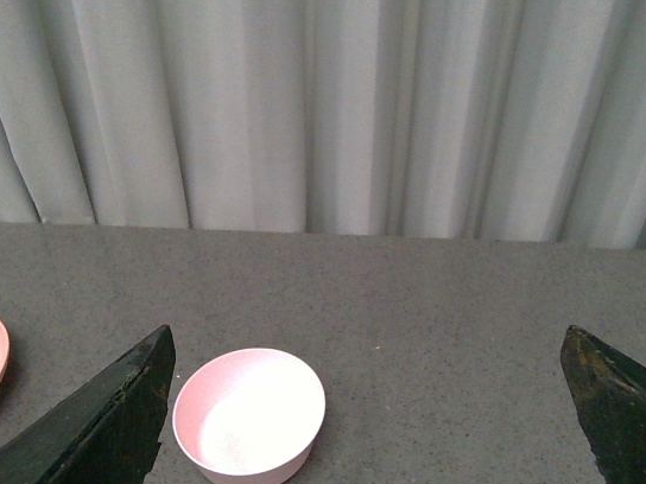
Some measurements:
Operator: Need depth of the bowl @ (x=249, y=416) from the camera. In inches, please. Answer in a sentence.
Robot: The bowl @ (x=249, y=416) has a depth from the camera of 16.8in.
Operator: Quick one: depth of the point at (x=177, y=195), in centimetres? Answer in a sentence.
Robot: Seen from the camera, the point at (x=177, y=195) lies at a depth of 68.5cm.
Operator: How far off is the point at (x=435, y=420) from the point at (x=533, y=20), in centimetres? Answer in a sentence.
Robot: The distance separating the point at (x=533, y=20) and the point at (x=435, y=420) is roughly 48.4cm.
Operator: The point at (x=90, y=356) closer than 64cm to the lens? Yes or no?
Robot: yes
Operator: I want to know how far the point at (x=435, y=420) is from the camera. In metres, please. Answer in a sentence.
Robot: The distance from the camera to the point at (x=435, y=420) is 0.425m.
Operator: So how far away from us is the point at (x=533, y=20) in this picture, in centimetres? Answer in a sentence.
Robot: Looking through the camera, the point at (x=533, y=20) is about 57.3cm away.
